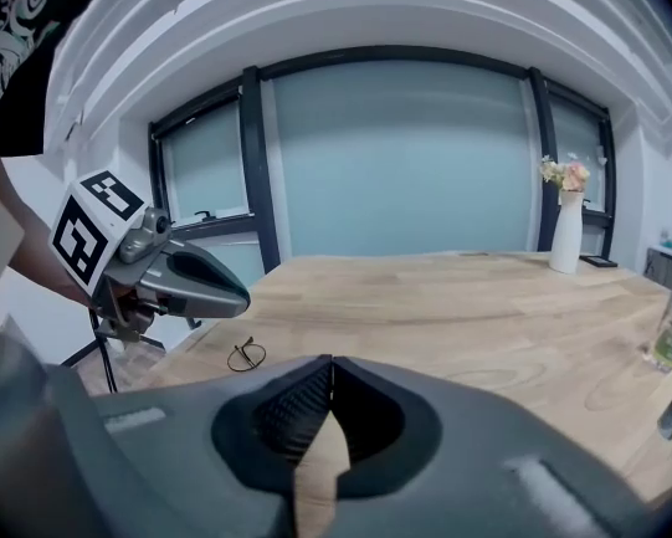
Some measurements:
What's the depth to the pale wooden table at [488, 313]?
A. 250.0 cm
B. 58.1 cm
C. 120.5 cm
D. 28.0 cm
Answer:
D
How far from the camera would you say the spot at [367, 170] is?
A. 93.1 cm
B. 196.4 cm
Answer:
A
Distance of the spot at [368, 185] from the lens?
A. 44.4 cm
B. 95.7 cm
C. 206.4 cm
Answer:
B
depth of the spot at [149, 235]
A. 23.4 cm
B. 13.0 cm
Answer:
B
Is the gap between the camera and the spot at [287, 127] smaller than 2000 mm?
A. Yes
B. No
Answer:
A
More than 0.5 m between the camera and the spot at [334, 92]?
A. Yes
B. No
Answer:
A
